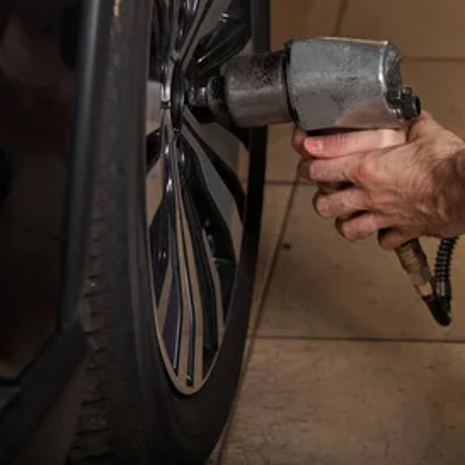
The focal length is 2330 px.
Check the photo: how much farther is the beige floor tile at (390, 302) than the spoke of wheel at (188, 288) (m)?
Roughly 0.31 meters.
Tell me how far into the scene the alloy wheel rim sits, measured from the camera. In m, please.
About 1.92 meters.
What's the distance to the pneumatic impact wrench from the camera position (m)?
1.93 meters, roughly.
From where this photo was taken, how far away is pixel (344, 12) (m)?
Maybe 2.74 meters.
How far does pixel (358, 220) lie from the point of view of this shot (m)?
Looks like 2.00 meters.
